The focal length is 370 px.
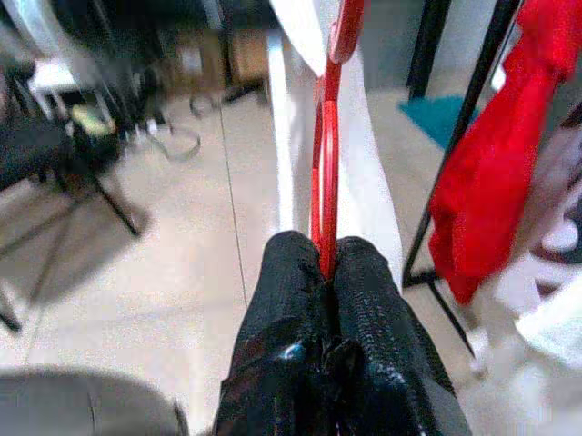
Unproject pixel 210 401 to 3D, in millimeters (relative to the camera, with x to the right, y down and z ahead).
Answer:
(-172, 416, 819)

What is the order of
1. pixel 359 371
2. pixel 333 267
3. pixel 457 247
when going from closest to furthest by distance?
pixel 359 371 → pixel 333 267 → pixel 457 247

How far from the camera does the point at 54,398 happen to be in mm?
303

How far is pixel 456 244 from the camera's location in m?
0.52

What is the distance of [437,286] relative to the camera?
1.04 m

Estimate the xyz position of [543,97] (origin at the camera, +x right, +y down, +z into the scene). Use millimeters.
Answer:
(251, -114, 360)

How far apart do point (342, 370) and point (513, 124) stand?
1.376ft

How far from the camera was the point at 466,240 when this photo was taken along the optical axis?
494 mm

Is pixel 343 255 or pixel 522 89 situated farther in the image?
pixel 522 89

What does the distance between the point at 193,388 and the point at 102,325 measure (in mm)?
303

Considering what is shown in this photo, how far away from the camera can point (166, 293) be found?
3.302 ft

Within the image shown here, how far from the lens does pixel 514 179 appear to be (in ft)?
1.34

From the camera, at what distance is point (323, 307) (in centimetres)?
7.0

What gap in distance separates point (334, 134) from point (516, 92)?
15.40 inches

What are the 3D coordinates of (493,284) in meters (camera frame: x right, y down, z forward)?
(0.292, 0.101, 0.522)

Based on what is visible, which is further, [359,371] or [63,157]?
[63,157]

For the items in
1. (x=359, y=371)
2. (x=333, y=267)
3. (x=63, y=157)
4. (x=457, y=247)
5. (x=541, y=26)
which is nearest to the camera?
(x=359, y=371)

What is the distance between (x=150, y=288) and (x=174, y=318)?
0.411ft

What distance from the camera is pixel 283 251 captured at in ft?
0.27

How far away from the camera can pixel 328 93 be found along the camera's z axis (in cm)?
9.3

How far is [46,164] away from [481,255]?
3.172 feet

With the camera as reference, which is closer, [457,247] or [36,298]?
[457,247]

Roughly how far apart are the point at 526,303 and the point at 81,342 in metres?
0.95
